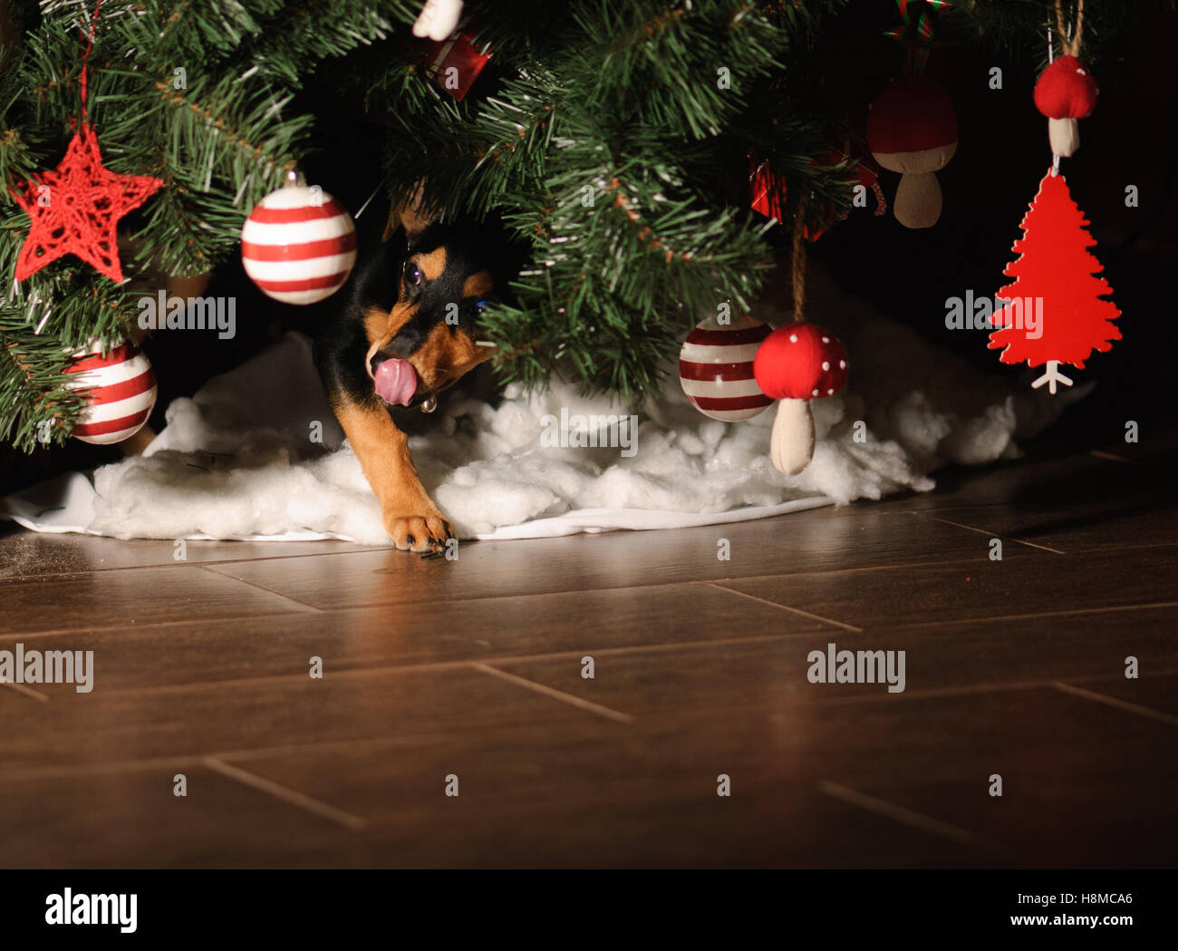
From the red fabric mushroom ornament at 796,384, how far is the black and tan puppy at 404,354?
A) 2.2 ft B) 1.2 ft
B)
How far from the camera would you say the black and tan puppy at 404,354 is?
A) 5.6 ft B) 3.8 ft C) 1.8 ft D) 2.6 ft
A)
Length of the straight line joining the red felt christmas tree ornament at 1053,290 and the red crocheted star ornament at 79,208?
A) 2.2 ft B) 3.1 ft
A)
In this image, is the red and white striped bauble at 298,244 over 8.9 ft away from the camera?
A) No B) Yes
A)
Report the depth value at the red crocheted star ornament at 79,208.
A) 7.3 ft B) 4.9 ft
B)
